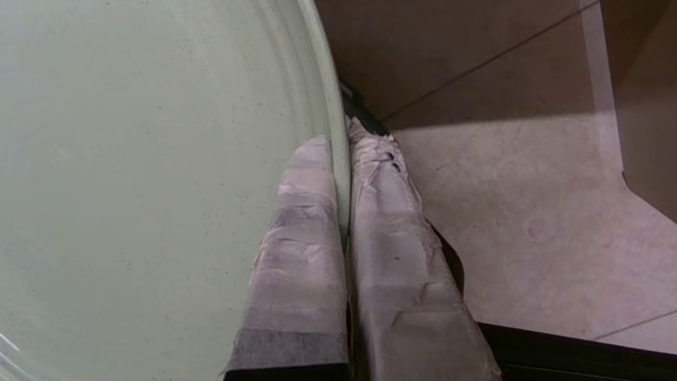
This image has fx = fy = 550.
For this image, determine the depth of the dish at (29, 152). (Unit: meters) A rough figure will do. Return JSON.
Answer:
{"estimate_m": 0.18}
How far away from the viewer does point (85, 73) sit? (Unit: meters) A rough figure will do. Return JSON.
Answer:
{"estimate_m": 0.16}
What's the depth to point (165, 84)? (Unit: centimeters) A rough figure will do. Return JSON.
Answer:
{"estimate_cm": 16}
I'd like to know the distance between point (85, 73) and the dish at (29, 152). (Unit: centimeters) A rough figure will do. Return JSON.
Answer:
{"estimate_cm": 4}
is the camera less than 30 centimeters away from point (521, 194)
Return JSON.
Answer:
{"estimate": false}
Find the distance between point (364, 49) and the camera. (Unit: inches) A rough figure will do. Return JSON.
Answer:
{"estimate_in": 26}
